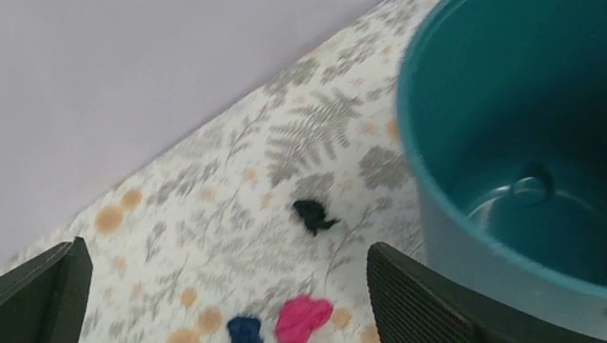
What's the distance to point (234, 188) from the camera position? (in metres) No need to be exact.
Roughly 0.64 metres.
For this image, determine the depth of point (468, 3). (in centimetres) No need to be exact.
That's 37 centimetres.
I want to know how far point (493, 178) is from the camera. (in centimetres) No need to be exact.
Somewhere near 57 centimetres.
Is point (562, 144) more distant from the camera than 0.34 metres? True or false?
true
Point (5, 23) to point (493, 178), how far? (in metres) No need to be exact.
0.50 metres
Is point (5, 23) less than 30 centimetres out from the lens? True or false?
false
